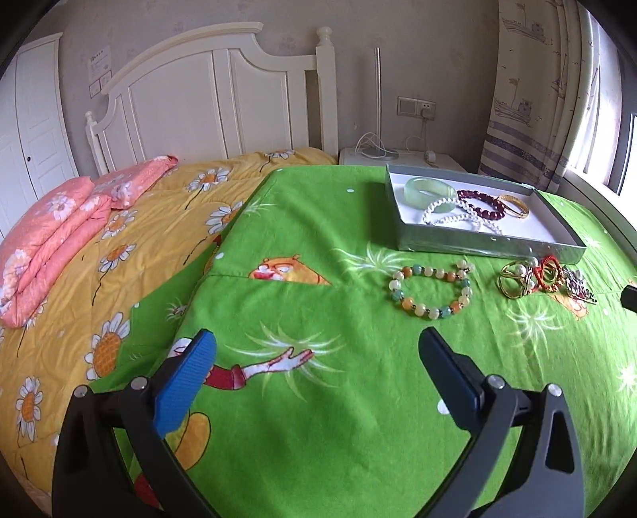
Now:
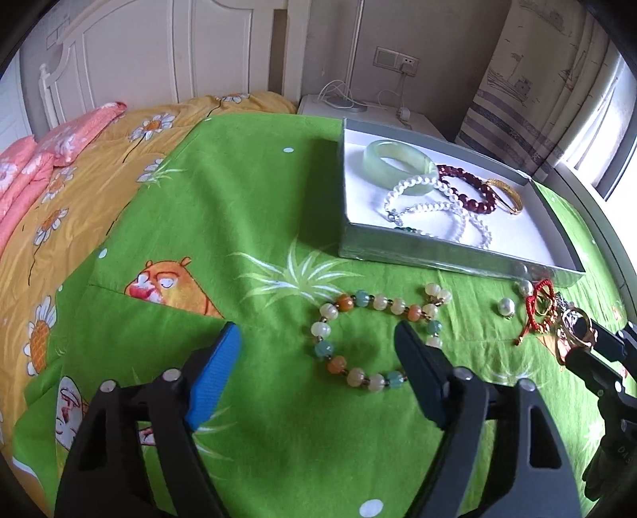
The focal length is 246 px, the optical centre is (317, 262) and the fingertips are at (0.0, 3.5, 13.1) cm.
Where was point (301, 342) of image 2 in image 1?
[383, 295]
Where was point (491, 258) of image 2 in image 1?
[502, 241]
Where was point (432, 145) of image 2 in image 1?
[453, 177]
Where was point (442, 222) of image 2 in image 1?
[464, 226]
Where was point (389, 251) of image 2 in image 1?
[431, 242]
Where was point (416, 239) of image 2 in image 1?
[445, 231]
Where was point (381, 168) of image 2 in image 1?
[417, 196]
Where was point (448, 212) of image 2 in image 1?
[467, 220]
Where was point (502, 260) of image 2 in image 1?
[511, 243]
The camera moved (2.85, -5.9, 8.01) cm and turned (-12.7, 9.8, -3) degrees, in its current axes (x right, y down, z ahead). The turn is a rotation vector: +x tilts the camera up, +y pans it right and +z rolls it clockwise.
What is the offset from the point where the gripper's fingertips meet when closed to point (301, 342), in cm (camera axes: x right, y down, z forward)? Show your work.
Same point in image 1: (383, 295)
Lens distortion: small
Without the rotation = (383, 295) rotated by (12.7, -9.8, 3) degrees = (339, 242)
Parallax in y = 242 − 342 = -100 px
Pixels from centre = 242 − 262 = -20 px
Depth = (focal length × move down − pixels from centre × move ahead) / parallax = (246 × (-5.9) − (-20) × 8.01) / (-100) = (-1451.4 − (-160.2)) / (-100) = -1291.2 / (-100) = 12.9 cm
Right of the camera ≈ -0.9 cm
Down from the camera ≈ 4.4 cm
From the fingertips = (right, down, depth) − fingertips = (-0.9, 4.4, 12.9) − (0.0, 3.5, 13.1) = (-0.9, 0.9, -0.2) cm
Is that point where the fingertips would close? yes
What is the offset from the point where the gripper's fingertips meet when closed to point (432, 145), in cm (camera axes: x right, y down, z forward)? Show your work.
Same point in image 1: (453, 177)
Lens distortion: too large to triangulate
Depth by eye ≈ 24.8 cm
Right of the camera ≈ 13.9 cm
Down from the camera ≈ -14.1 cm
From the fingertips = (right, down, depth) − fingertips = (13.9, -14.1, 24.8) − (0.0, 3.5, 13.1) = (13.9, -17.6, 11.7) cm
Is that point where the fingertips would close? no
